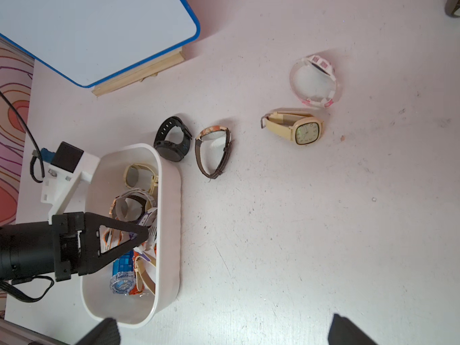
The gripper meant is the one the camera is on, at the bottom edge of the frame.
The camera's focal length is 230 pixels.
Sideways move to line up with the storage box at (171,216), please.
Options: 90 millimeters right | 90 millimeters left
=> 90 millimeters left
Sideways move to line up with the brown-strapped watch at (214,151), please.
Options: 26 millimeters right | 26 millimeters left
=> 26 millimeters left
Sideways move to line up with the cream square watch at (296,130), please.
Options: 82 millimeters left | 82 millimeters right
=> 82 millimeters right
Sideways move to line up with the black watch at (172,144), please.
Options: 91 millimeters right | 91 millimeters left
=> 91 millimeters left
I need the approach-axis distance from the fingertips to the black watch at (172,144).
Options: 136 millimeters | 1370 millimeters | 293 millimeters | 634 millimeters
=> 293 millimeters
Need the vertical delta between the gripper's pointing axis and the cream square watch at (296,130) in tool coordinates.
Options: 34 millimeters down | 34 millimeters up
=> 34 millimeters up
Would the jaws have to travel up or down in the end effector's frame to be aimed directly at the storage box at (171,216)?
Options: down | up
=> down
